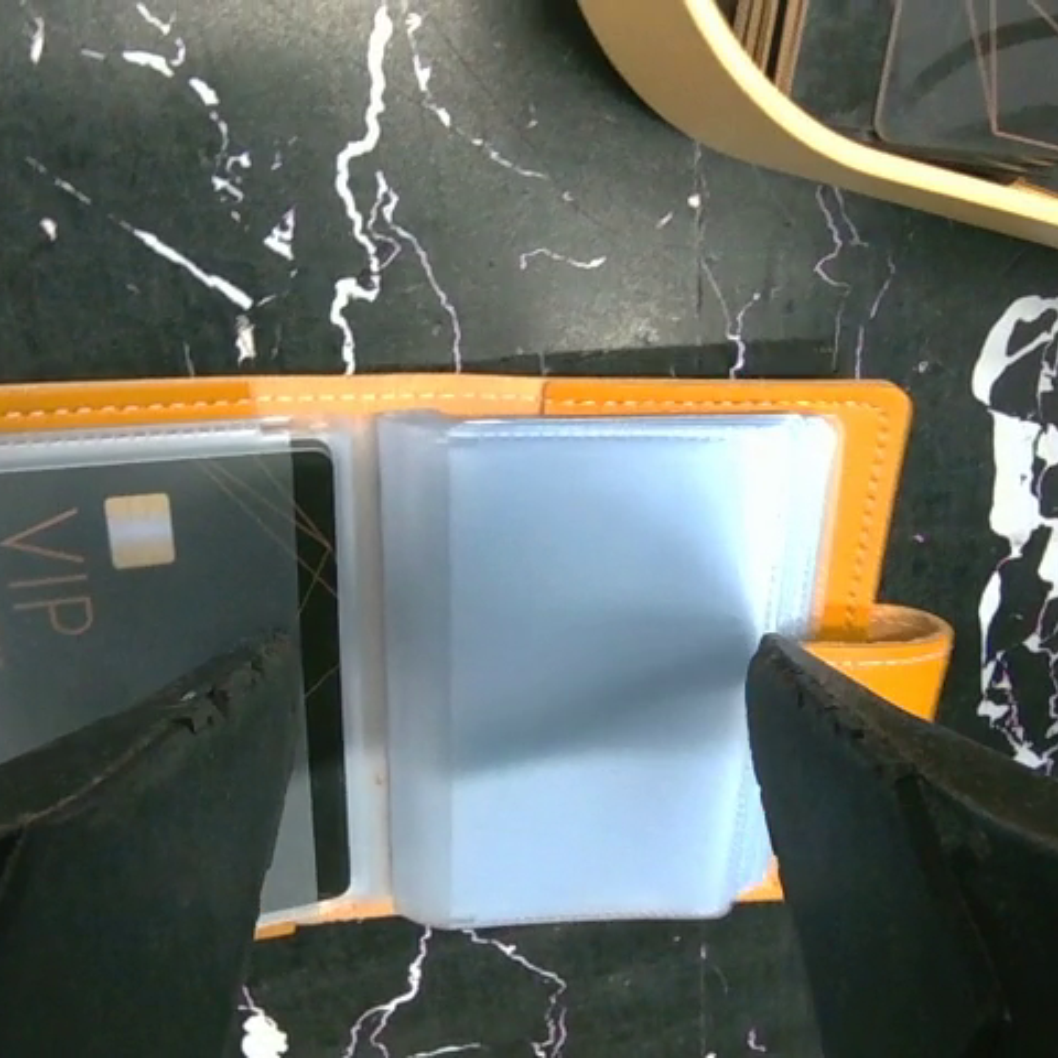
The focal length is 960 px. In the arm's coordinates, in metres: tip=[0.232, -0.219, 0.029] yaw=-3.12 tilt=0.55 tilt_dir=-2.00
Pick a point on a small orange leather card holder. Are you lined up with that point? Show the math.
Small orange leather card holder: pixel (554, 534)
Spot straight below the gripper: (518, 651)
Error right in the picture: about 0.005 m
Error up in the picture: about 0.020 m
Picture right, in the arm's axes = (cos(yaw), sin(yaw)) = (cos(-3.12), sin(-3.12)) = (-1.000, -0.022)
Picture up, in the arm's axes = (-sin(yaw), cos(yaw)) = (0.022, -1.000)
Move = error right * picture right + error up * picture up = 0.005 * (-1.000, -0.022) + 0.020 * (0.022, -1.000) = (-0.005, -0.020) m
Goal = tip + move = (0.232, -0.219) + (-0.005, -0.020) = (0.227, -0.239) m
Distance to move = sqrt((-0.005)^2 + (-0.020)^2) = 0.021 m
Lined up (within 0.02 m)? 0.021 >= 0.02, so no
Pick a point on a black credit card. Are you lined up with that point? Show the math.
Black credit card: pixel (120, 563)
Spot straight below the gripper: (518, 651)
Error right in the picture: about -0.057 m
Error up in the picture: about 0.018 m
Picture right, in the arm's axes = (cos(yaw), sin(yaw)) = (cos(-3.12), sin(-3.12)) = (-1.000, -0.022)
Picture up, in the arm's axes = (-sin(yaw), cos(yaw)) = (0.022, -1.000)
Move = error right * picture right + error up * picture up = -0.057 * (-1.000, -0.022) + 0.018 * (0.022, -1.000) = (0.057, -0.017) m
Goal = tip + move = (0.232, -0.219) + (0.057, -0.017) = (0.289, -0.236) m
Distance to move = sqrt(0.057^2 + (-0.017)^2) = 0.059 m
Lined up (within 0.02 m)? 0.059 >= 0.02, so no
